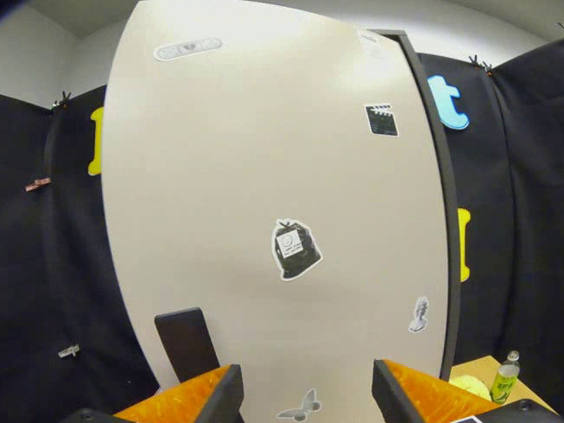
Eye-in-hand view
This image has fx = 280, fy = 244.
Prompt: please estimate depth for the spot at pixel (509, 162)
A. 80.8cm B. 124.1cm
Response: A

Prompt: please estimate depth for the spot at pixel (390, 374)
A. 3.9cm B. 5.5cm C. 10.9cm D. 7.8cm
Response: C

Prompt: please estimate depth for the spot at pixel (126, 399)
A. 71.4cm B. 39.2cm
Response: A

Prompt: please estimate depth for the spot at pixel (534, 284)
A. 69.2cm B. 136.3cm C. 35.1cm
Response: A

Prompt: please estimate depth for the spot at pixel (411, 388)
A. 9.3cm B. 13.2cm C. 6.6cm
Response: A

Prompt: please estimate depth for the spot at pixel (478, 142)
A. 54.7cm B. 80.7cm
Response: B

